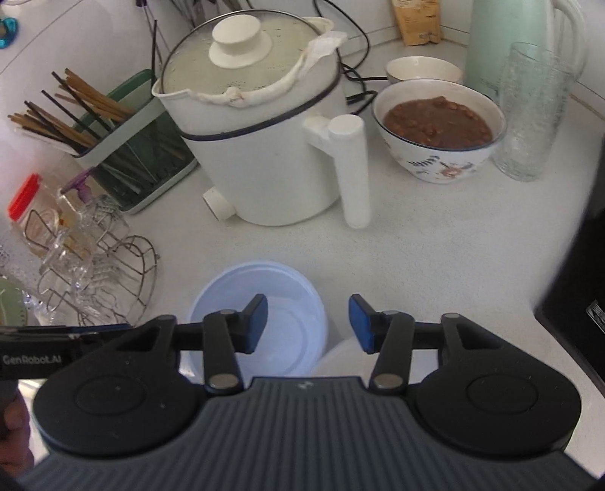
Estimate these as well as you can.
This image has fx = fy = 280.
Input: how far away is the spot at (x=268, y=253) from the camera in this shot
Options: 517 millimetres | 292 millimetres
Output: 292 millimetres
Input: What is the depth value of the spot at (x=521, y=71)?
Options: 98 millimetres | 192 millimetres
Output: 192 millimetres
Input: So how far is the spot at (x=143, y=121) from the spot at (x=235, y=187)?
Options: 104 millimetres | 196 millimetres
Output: 196 millimetres
